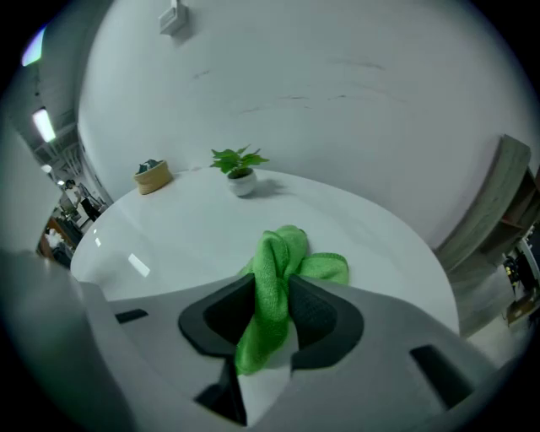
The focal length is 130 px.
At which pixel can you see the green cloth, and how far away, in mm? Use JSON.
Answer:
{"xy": [290, 253], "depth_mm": 118}

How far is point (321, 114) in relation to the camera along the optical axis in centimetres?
24.8

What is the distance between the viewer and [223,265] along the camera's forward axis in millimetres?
149

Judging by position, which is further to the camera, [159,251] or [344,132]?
[344,132]

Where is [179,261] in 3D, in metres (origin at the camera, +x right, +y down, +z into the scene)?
(-0.135, 0.073, 0.155)

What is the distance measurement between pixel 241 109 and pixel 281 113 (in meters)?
0.112

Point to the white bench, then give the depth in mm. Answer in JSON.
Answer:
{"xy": [170, 227], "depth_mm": 216}

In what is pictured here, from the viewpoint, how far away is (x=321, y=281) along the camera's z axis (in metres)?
0.087

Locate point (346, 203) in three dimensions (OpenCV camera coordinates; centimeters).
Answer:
(13.5, -1.5, 20.8)

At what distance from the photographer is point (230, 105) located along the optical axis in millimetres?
286

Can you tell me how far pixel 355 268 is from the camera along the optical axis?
124mm

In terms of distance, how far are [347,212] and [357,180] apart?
0.206m

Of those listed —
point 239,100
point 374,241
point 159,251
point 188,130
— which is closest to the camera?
point 374,241

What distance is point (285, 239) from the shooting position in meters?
0.127

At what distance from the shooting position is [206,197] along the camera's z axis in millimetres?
283

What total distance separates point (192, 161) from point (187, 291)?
0.537m

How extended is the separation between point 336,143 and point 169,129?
0.605 meters

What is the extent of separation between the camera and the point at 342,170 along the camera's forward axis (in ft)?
1.054

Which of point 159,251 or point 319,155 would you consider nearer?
point 159,251
